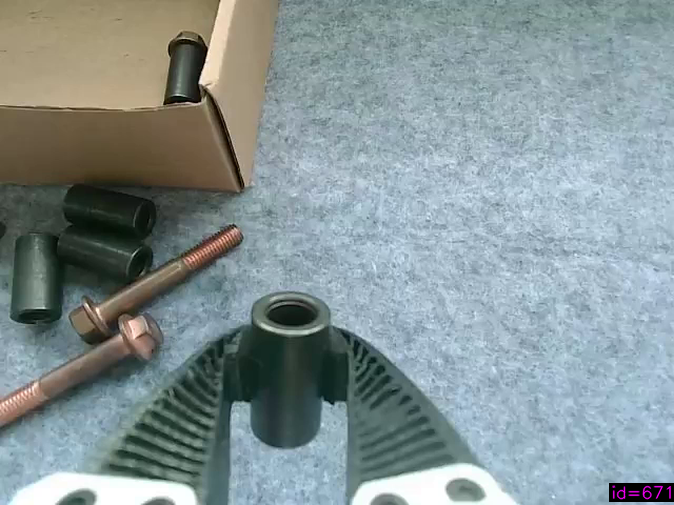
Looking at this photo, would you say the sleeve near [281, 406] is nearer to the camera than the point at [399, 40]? Yes.
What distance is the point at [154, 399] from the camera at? It's about 9.5 centimetres away.
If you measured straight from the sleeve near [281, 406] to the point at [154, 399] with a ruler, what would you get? About 3.2 centimetres apart.
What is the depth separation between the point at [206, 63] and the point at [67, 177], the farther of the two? 4.2 centimetres behind.
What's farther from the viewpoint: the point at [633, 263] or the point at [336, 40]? The point at [336, 40] is further.
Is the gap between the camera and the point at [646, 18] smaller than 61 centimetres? Yes.
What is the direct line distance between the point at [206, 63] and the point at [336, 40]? 11.2 centimetres
